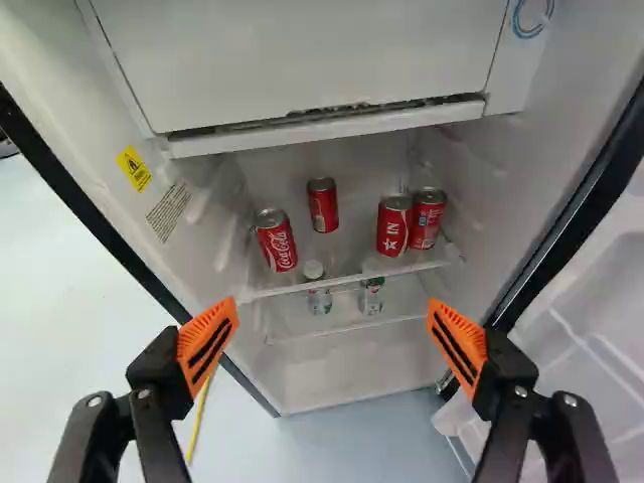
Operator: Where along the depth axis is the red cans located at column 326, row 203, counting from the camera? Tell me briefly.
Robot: Around 0.457 m.
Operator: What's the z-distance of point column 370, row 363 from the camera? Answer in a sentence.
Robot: Its depth is about 0.667 m.
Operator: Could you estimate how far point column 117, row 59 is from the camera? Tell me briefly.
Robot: About 0.182 m from the camera.
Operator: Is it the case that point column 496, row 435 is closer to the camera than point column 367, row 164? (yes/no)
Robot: yes
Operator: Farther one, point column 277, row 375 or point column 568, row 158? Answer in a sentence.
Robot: Point column 277, row 375 lies farther out.
